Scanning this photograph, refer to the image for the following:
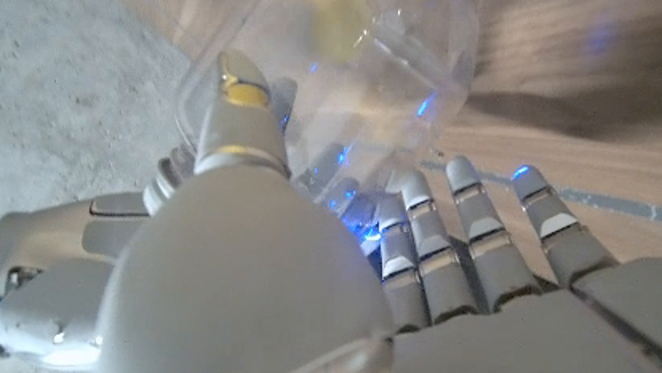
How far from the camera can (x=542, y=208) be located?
111mm

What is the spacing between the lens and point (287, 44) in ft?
0.481

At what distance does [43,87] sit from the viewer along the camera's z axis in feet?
2.593

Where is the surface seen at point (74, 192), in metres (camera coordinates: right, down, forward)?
(-0.519, 0.022, 0.832)

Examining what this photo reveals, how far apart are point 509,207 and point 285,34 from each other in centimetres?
23.7

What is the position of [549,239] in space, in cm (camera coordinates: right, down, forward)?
(6.8, 1.5, 10.0)

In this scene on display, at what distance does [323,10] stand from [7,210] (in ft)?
2.965

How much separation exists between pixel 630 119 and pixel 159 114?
87.8 centimetres

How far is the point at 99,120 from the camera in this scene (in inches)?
32.61

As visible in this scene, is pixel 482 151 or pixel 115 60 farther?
pixel 115 60

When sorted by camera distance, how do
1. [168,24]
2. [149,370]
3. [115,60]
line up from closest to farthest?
[149,370]
[168,24]
[115,60]

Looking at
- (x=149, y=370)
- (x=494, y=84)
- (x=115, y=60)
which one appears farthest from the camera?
(x=115, y=60)

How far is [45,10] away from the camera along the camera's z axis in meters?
0.776

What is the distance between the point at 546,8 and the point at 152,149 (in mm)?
869

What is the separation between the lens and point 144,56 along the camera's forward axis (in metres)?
0.838

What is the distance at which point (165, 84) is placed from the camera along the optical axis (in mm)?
859

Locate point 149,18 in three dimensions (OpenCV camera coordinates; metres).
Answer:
(-0.317, -0.270, 0.749)

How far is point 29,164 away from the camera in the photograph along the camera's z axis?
2.621ft

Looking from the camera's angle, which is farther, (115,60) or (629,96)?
(115,60)

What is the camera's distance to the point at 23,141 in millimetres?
791

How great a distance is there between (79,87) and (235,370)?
0.909 m

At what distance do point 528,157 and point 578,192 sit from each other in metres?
0.041

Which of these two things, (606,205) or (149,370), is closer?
(149,370)
